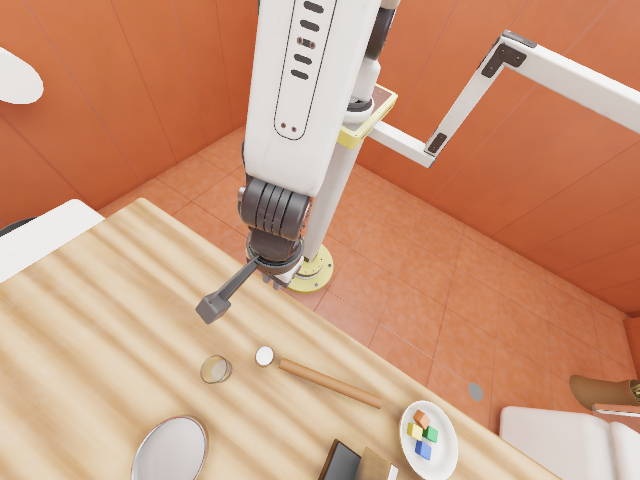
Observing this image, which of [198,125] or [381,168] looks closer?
[198,125]

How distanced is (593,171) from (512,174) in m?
0.353

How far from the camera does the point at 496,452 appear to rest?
0.404 meters

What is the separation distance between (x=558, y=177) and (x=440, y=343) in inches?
48.75

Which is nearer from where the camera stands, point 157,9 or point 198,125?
point 157,9

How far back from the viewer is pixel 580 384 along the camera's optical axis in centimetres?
131.2

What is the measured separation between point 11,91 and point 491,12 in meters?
1.972

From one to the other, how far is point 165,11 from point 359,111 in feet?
4.428

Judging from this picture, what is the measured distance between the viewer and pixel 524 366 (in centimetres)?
134.9

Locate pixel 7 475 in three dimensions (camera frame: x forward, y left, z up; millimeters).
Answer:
(285, 394, -297)

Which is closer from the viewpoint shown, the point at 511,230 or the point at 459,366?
the point at 459,366

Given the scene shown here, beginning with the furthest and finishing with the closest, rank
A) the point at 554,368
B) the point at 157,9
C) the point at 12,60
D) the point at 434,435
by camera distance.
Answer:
the point at 554,368
the point at 157,9
the point at 12,60
the point at 434,435

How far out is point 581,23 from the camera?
0.979m

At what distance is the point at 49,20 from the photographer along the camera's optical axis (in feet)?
2.694

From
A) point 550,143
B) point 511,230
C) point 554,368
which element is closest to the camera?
point 550,143

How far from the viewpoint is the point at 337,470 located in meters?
0.331

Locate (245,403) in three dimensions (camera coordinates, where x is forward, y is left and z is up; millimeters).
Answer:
(369, 122, -267)

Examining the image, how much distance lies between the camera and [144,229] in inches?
19.21

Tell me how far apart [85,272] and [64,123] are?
1071 millimetres

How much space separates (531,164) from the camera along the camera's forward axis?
1401 mm

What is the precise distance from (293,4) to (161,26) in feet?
5.077

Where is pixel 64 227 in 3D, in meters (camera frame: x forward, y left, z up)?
(0.778, 0.878, 0.043)

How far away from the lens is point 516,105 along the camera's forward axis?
4.119ft
